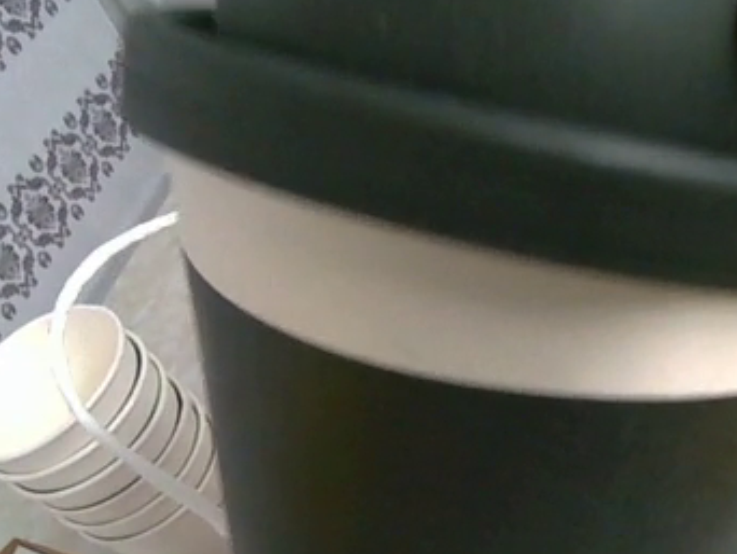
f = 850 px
- I'd like the distance from the camera to the coffee at (518, 539). Answer in millimetres. Format: JSON
- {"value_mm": 68}
- Estimate the distance from the camera to pixel (537, 471). Answer in millimetres. Format: JSON
- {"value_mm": 64}
- Could you tell me how far apart the coffee at (518, 539) and pixel (537, 471) really are, in millimetres? Format: JSON
- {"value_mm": 8}
- Estimate the camera's range to pixel (143, 111). Answer in millimetres. Format: JSON
- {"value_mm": 71}
- I want to know how far pixel (727, 130) is from the camera. Answer in millimetres. Format: JSON
- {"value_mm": 57}
- Under 110 millimetres from the camera, pixel (539, 350)? Format: JSON
- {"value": true}
